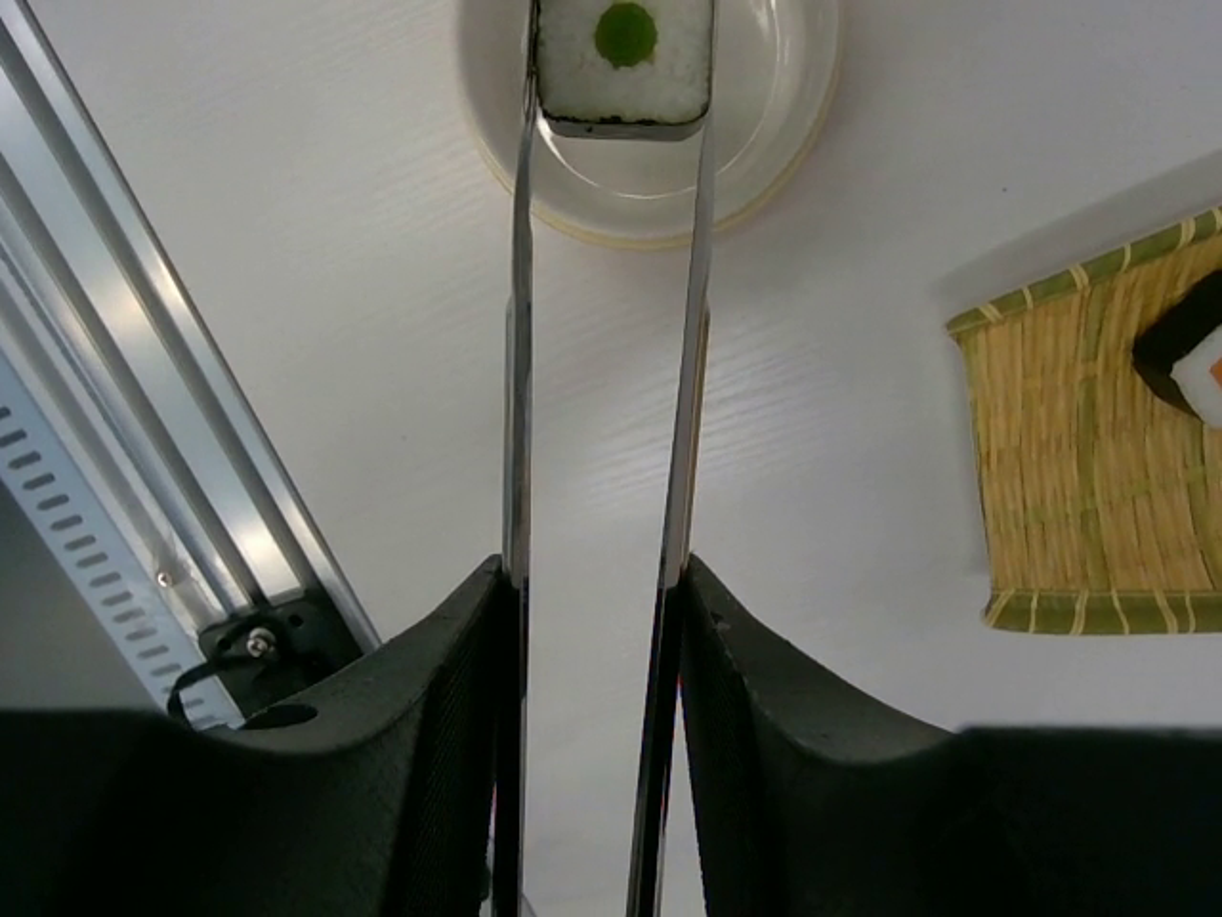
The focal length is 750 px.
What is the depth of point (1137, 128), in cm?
25.3
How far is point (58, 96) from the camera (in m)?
0.282
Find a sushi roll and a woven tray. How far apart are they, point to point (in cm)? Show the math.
Sushi roll: pixel (625, 65), depth ~ 17.1 cm
Woven tray: pixel (1100, 478), depth ~ 27.7 cm
Difference across the image ~ 20.4 cm
Depth difference = 27.7 - 17.1 = 10.6 cm
Total distance = sqrt(difference across the image**2 + depth difference**2) = sqrt(20.4**2 + 10.6**2) = 23.0 cm
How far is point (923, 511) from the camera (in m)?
0.310
